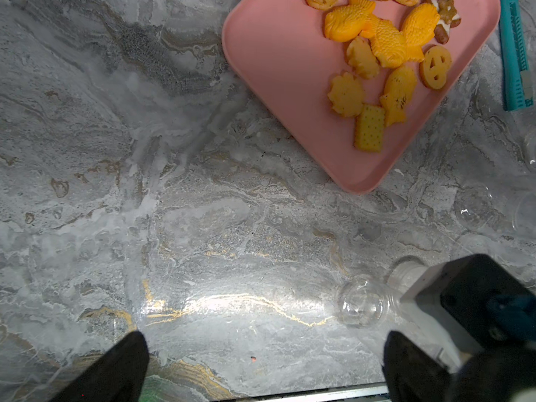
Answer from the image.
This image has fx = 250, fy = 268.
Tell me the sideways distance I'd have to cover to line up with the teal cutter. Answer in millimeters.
Right: 324 mm
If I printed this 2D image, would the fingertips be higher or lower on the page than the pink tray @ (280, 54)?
Lower
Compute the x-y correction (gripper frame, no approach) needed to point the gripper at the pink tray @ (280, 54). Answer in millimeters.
Right: 15 mm, then up: 106 mm
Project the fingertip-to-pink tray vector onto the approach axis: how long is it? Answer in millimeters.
232 mm
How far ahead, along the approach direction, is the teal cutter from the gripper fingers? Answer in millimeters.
296 mm
